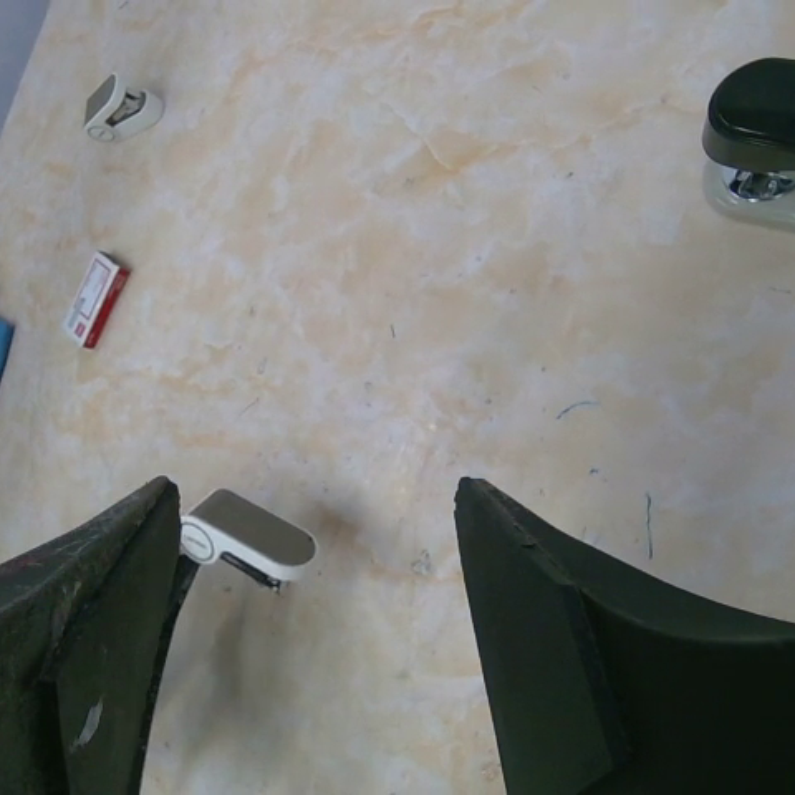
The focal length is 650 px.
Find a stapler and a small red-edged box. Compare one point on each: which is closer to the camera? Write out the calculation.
Stapler: at (785, 136), depth ≈ 19.6 cm
Small red-edged box: at (103, 282), depth ≈ 48.8 cm
Compare the depths: 19.6 < 48.8
Closer to the camera: stapler
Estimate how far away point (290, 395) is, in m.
0.371
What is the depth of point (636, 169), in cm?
27.6
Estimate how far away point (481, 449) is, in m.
0.296
